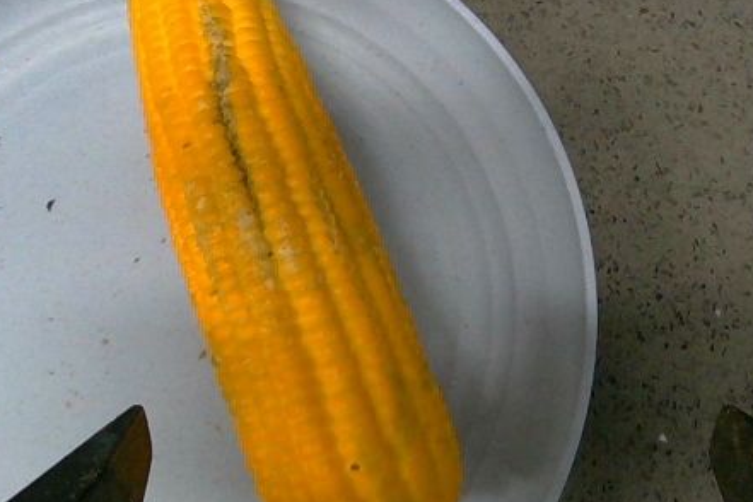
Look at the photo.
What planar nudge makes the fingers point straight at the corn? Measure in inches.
left by 1.0 inches, up by 0.1 inches
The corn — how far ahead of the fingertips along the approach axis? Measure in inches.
roughly 2.1 inches
